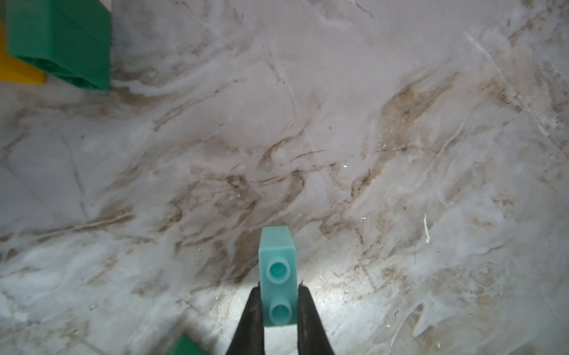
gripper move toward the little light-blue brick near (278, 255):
1 millimeter to the left, 26 millimeters up, 1 millimeter back
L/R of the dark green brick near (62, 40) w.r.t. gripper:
left
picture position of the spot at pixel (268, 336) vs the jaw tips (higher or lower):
lower
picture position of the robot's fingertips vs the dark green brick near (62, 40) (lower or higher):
lower
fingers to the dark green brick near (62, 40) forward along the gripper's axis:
37 millimeters
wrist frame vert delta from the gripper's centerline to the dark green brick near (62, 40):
101 millimeters up
